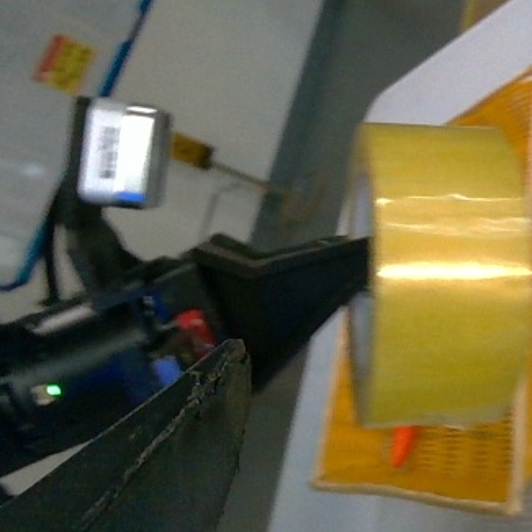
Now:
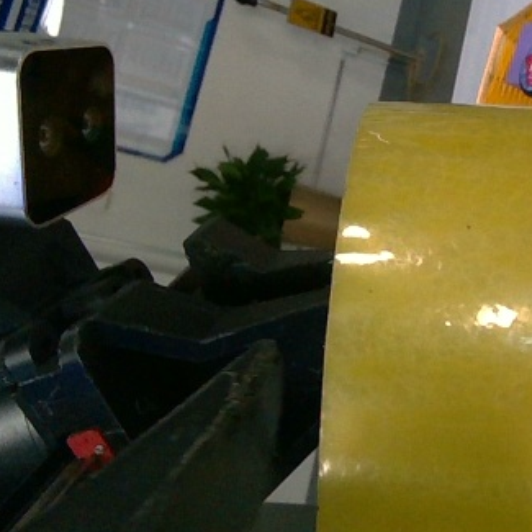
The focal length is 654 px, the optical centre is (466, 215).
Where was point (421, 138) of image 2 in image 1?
[410, 165]
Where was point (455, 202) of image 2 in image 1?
[429, 188]
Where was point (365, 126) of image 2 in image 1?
[383, 159]
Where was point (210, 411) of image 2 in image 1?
on the gripper
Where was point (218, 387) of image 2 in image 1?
on the gripper
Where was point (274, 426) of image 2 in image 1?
on the gripper
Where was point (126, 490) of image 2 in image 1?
on the gripper
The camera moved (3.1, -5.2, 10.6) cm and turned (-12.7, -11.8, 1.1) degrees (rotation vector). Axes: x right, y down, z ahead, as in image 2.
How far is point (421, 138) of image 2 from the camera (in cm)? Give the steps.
In image 1: (410, 165)
Lens distortion: small
Corrected for the turn = (410, 165) rotated by (12.7, 11.8, -1.1) degrees = (544, 13)
Disparity in y = 13 - 138 = -125 px
Pixels from centre = 13 - 215 = -202 px
Depth = (focal length · move down - pixels from centre · move ahead) / disparity = (654 · (-5.2) - (-202) · 10.6) / (-125) = (-3400.8 - (-2141.2)) / (-125) = -1259.6 / (-125) = 10.1 cm
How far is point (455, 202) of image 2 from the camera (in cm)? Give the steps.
In image 1: (429, 188)
Lens distortion: small
Corrected for the turn = (429, 188) rotated by (12.7, 11.8, -1.1) degrees = (564, 37)
Disparity in y = 37 - 202 = -165 px
Pixels from centre = 37 - 215 = -178 px
Depth = (focal length · move down - pixels from centre · move ahead) / disparity = (654 · (-5.2) - (-178) · 10.6) / (-165) = (-3400.8 - (-1886.8)) / (-165) = -1514 / (-165) = 9.2 cm
